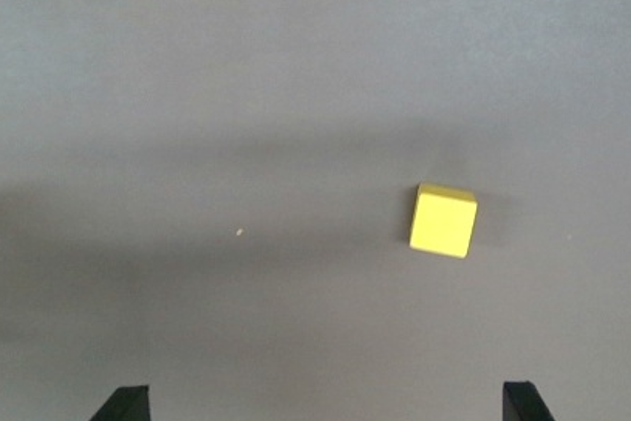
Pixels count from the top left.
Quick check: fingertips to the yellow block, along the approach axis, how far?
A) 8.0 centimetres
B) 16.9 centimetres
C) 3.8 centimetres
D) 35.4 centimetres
D
